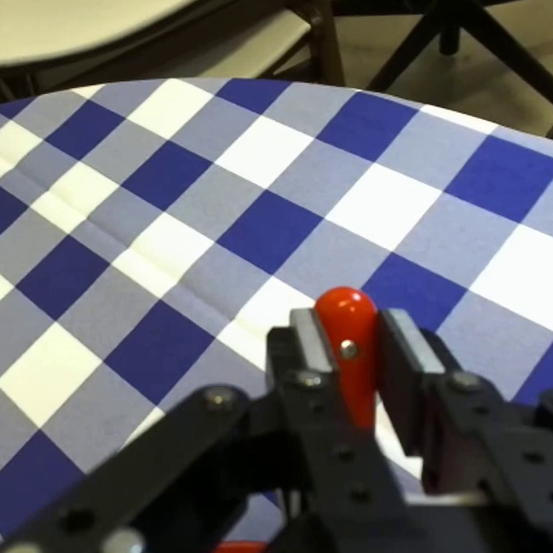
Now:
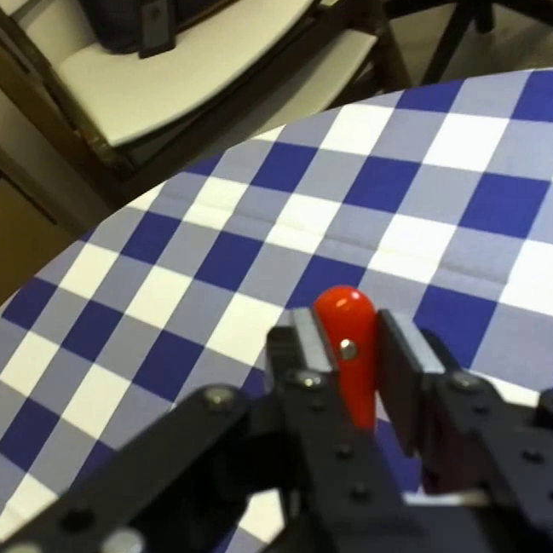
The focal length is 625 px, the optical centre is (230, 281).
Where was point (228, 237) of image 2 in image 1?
[5, 190]
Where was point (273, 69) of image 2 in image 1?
[199, 30]
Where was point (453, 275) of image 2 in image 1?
[195, 293]
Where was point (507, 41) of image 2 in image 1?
[466, 69]
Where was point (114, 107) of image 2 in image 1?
[14, 25]
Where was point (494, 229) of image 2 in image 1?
[254, 253]
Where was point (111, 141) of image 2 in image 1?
out of view
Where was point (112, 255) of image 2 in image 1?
out of view
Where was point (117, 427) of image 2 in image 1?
out of view
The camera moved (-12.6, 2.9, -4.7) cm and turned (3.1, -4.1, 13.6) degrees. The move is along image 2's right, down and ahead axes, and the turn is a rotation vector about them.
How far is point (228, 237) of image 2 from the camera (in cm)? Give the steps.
In image 1: (5, 190)
Lens distortion: small
With the camera's turn undone = (5, 190) rotated by (-3.1, 4.1, -13.6) degrees = (44, 274)
Disparity in x = 44 - 228 = -184 px
Pixels from centre = 44 - 230 = -186 px
Depth = (focal length × move right - pixels from centre × move ahead) / disparity = (625 × (-12.6) - (-186) × (-4.7)) / (-184) = (-7875 - 874.2) / (-184) = -8749.2 / (-184) = 47.6 cm
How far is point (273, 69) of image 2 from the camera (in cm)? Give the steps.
In image 1: (199, 30)
Lens distortion: small
With the camera's turn undone = (199, 30) rotated by (-3.1, 4.1, -13.6) degrees = (191, 78)
Disparity in x = 191 - 273 = -82 px
Pixels from centre = 191 - 230 = -39 px
Depth = (focal length × move right - pixels from centre × move ahead) / disparity = (625 × (-12.6) - (-39) × (-4.7)) / (-82) = (-7875 - 183.3) / (-82) = -8058.3 / (-82) = 98.3 cm
